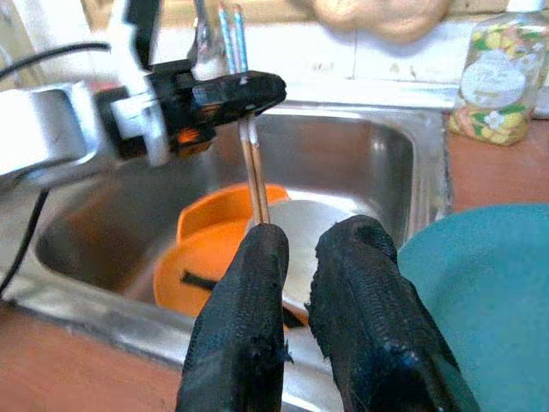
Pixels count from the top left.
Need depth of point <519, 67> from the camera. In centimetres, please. The camera is 34.3 centimetres from point <519, 67>.
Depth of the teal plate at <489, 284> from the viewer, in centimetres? 20.5 centimetres, roughly.
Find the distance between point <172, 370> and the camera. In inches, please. Depth: 7.5 inches.
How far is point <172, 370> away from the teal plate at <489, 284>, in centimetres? Just about 19.1 centimetres.
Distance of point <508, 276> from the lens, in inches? The camera is 8.2 inches from point <508, 276>.
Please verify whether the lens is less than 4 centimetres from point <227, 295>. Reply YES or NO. NO
